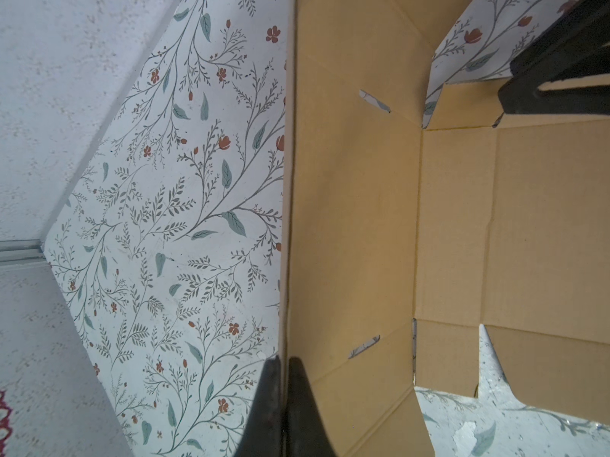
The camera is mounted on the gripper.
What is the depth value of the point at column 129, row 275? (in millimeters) Around 351 millimeters.
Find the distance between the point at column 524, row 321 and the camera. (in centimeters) It's roughly 19.2 centimeters from the lens.
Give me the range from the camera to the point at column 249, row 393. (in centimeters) Roughly 28.9 centimeters from the viewpoint.
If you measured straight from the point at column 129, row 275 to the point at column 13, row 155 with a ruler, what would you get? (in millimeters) About 223 millimeters.
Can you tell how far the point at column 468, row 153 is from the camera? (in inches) Roughly 7.9 inches from the viewpoint.
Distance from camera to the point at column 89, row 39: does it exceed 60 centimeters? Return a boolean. false
